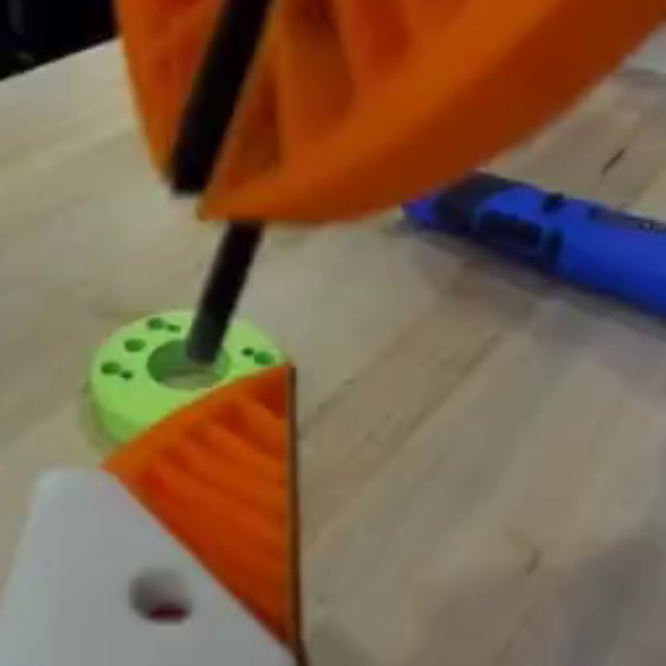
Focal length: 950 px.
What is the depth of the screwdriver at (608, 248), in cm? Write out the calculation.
Physical size ≈ 4.1 cm
Opposite edges: (597, 290), (619, 214)
Apparent size = sqrt((619 - 597)^2 + (290 - 214)^2) = 79 px
Depth = focal length * physical size / apparent size = 950 * 4.1 / 79 = 49.3 cm
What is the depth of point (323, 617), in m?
0.35
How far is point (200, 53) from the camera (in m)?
0.11
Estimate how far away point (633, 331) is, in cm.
50.2
